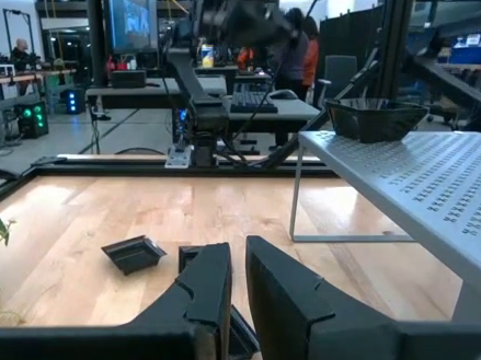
Q: On which side, left or right, of the fingers is the plate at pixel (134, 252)?
A: left
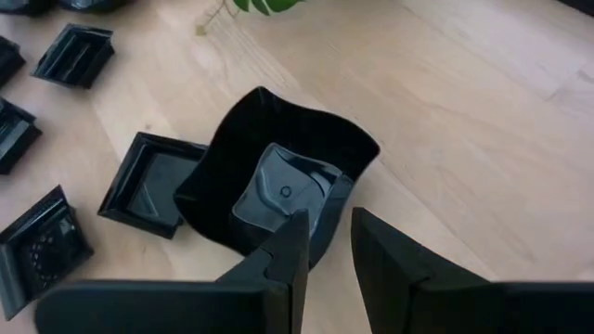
Q: On which side, left or right, of the fingers is the flat square plate at pixel (148, 181)?
A: left
